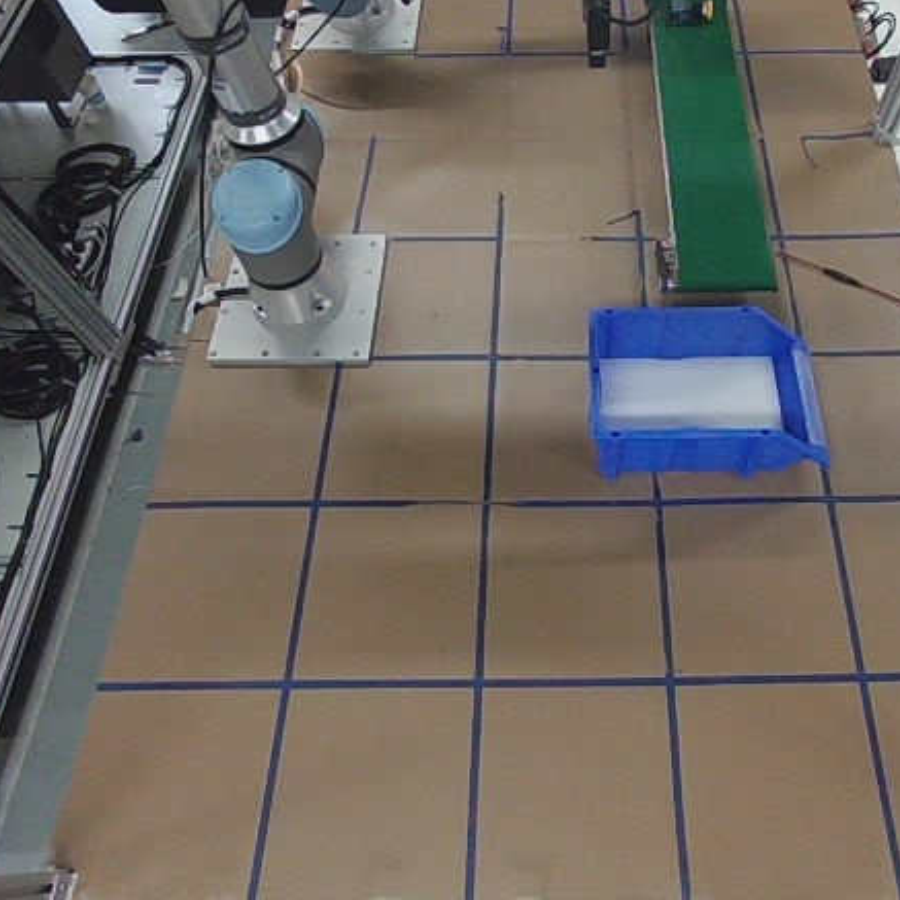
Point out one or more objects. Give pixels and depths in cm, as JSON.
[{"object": "yellow push button", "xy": [682, 13], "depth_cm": 146.1}, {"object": "green conveyor belt", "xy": [711, 167], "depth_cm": 128.8}, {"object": "white foam pad", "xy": [701, 390], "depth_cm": 111.3}, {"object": "red black conveyor wire", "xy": [841, 277], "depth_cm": 125.2}]
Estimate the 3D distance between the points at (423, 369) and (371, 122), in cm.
56.7
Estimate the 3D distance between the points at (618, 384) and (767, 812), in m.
0.574
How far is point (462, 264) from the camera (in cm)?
127.1
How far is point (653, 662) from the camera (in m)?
0.956
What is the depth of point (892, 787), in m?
0.885
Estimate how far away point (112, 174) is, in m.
2.258
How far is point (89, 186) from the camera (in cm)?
223.5
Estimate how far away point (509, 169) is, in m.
1.381
